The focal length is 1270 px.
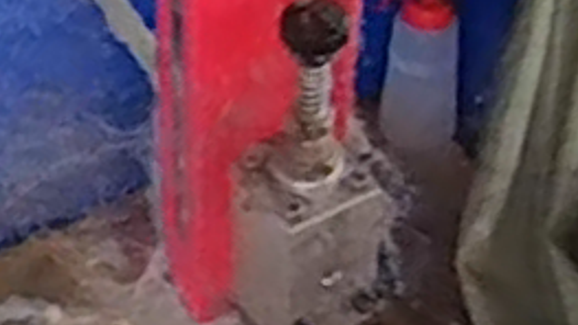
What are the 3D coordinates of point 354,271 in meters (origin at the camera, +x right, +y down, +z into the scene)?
(0.021, 0.034, 0.404)

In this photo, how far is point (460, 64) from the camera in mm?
826

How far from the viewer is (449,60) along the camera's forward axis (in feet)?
2.68

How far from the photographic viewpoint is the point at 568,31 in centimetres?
69.0

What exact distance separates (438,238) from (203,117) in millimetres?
450

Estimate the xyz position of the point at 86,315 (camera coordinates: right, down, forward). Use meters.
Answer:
(-0.118, 0.089, 0.746)

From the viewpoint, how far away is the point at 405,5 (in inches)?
31.36

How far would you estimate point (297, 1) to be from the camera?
351 millimetres

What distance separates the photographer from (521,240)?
2.193ft

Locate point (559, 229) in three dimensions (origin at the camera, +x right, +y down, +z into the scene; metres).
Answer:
(0.143, 0.035, 0.673)

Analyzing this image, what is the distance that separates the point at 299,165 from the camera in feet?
1.24

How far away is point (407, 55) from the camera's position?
32.37 inches

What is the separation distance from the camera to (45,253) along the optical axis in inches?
30.69
